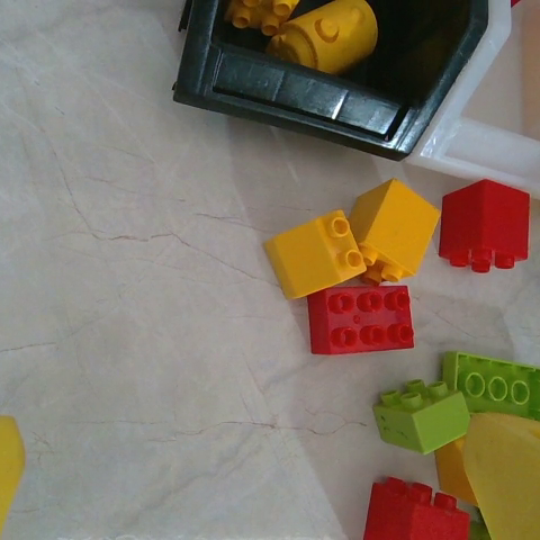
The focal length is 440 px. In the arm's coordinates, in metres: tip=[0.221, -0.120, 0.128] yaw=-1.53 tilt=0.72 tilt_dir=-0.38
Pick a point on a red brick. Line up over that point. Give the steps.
Red brick: at (360, 318)
Going straight down, the gripper lands at: (155, 396)
Gap right in the picture ~ 0.093 m
Gap up in the picture ~ 0.034 m
Picture right, in the arm's axes = (cos(yaw), sin(yaw)) = (cos(-1.53), sin(-1.53)) = (0.041, -0.999)
Picture up, in the arm's axes = (-sin(yaw), cos(yaw)) = (0.999, 0.041)
Move = gap right * picture right + gap up * picture up = 0.093 * (0.041, -0.999) + 0.034 * (0.999, 0.041) = (0.038, -0.092) m
Target = tip + move = (0.221, -0.120) + (0.038, -0.092) = (0.259, -0.212) m
Length of the move = sqrt(0.038**2 + (-0.092)**2) = 0.100 m
Already lined up (within 0.02 m)? 0.100 >= 0.02, so no
